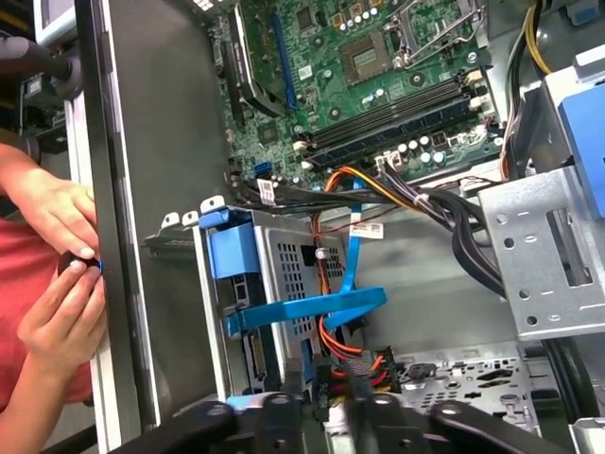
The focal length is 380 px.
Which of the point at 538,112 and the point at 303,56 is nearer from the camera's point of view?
the point at 538,112

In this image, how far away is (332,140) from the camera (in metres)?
0.34

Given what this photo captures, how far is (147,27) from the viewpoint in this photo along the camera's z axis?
0.31 m

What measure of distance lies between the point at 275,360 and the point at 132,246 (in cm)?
11.4

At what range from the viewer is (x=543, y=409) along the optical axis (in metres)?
0.13

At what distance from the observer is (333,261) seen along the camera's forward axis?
0.30 metres

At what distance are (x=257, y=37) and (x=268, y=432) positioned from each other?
324 millimetres

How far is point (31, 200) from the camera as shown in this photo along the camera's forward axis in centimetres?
49.5

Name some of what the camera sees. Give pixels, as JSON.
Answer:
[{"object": "looped blue data cable", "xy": [345, 305]}]

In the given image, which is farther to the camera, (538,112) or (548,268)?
(538,112)

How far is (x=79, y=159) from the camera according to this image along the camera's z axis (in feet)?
1.79

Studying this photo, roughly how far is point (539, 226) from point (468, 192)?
0.16 metres

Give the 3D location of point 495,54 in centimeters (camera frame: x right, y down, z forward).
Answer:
(15.6, -14.2, 29.6)

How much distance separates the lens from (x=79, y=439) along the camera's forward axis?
816mm

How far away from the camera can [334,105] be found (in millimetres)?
346

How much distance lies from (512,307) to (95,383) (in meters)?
0.53

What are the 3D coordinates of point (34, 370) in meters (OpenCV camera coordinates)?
(-0.342, 0.177, 0.476)
